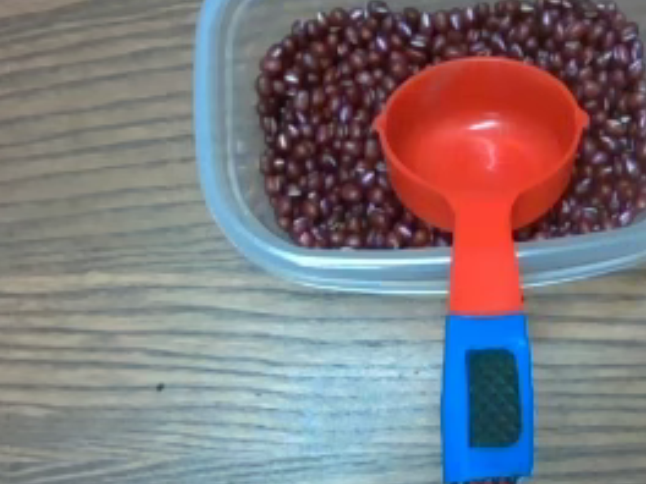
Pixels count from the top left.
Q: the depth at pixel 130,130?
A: Its depth is about 0.332 meters.
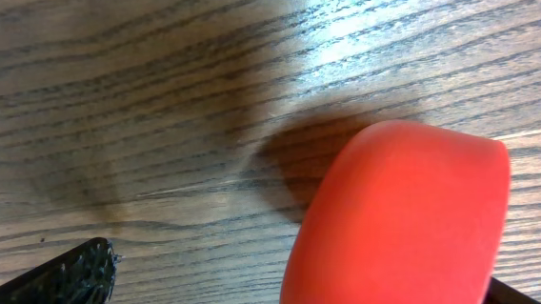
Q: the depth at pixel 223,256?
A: Its depth is about 0.111 meters.
